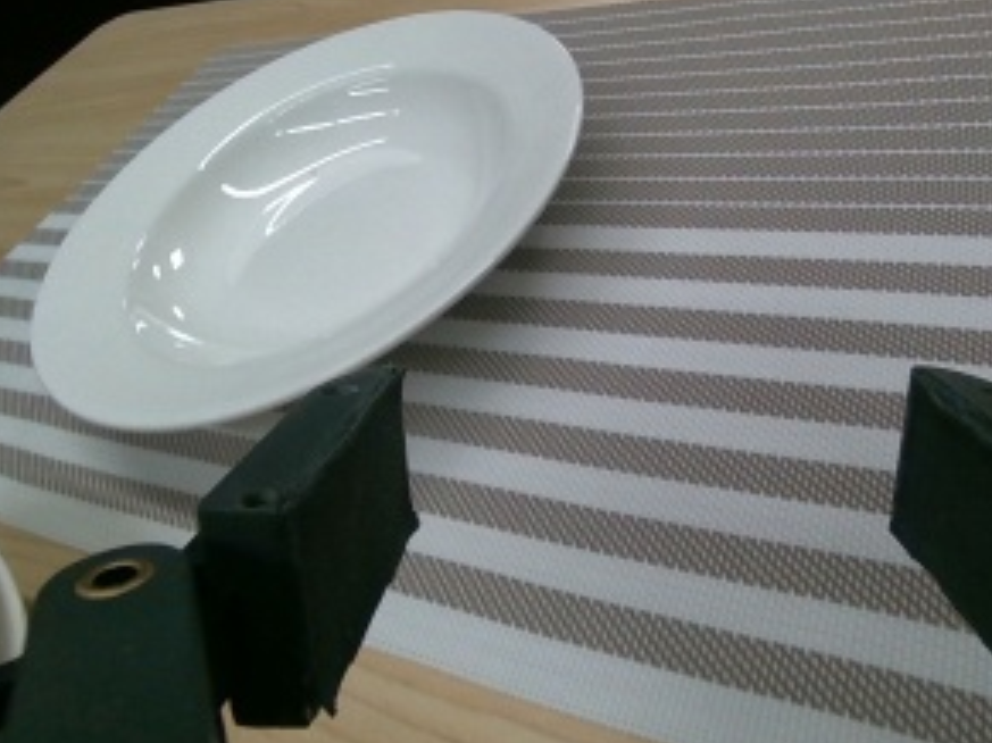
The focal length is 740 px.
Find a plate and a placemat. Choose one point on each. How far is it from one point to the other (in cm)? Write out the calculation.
Plate: pixel (325, 206), depth: about 30.7 cm
Placemat: pixel (659, 581), depth: about 17.6 cm
Difference in the image plane: about 17.3 cm
Depth difference = 30.7 - 17.6 = 13.1 cm
Straight-line distance = sqrt(difference in the image plane^2 + depth difference^2) = sqrt(17.3^2 + 13.1^2) = 21.7 cm
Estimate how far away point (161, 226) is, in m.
0.294
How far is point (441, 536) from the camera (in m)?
0.201
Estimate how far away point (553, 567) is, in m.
0.186
